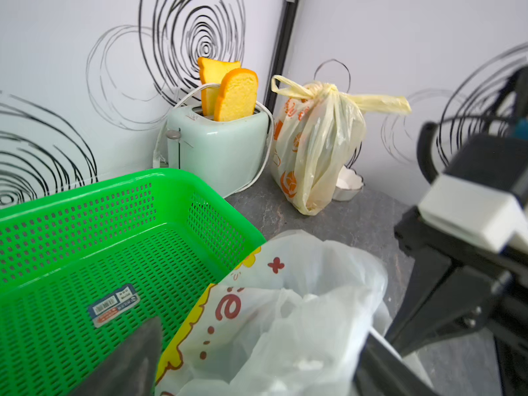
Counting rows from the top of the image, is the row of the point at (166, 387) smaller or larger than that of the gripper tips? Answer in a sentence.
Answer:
The row number is larger for the point at (166, 387).
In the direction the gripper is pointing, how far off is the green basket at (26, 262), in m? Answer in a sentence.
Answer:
Along where the gripper points, the separation between its tips and the green basket at (26, 262) is 0.157 m.
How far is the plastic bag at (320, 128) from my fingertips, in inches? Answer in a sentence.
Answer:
The plastic bag at (320, 128) lies roughly 16.2 in from the fingertips.
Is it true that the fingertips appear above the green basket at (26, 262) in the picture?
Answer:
No.
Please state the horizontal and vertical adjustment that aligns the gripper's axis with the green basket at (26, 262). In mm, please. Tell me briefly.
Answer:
Shift 285 mm to the left and 106 mm down.
